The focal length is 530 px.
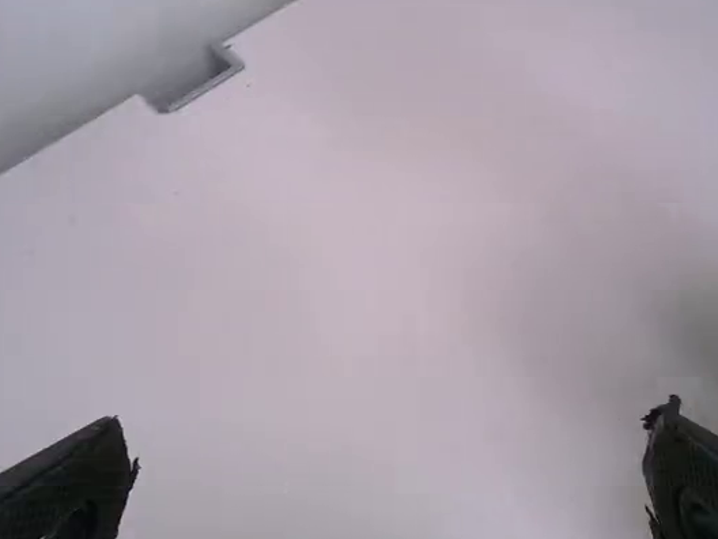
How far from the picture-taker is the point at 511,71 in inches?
13.78

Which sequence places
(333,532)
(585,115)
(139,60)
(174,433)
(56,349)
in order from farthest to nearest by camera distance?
(139,60) → (585,115) → (56,349) → (174,433) → (333,532)

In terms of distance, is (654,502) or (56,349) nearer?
(654,502)

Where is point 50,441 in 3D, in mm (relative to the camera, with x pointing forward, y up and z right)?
(248, -78, -139)

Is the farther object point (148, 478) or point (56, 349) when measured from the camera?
point (56, 349)

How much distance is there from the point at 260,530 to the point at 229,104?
25.0cm

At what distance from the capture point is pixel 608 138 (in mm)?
319

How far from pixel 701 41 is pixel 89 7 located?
0.41m

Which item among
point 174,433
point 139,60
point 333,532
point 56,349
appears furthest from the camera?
point 139,60

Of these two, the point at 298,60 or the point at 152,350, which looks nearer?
the point at 152,350

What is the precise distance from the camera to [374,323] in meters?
0.27

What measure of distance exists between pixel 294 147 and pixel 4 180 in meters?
0.17

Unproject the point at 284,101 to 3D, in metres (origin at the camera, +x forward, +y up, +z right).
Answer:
(0.344, 0.109, -0.048)

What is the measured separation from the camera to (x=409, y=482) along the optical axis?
0.23 meters

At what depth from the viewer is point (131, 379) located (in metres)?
0.26

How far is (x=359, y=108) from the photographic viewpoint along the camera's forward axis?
0.34m

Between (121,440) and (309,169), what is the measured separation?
0.24 meters

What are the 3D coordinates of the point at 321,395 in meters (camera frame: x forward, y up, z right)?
(0.253, -0.059, -0.017)

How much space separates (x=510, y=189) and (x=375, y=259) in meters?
0.09

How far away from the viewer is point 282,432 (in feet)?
0.81

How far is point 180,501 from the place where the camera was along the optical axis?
0.23 metres

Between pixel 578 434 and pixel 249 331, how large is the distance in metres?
0.16

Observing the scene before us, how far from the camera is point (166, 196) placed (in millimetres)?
311
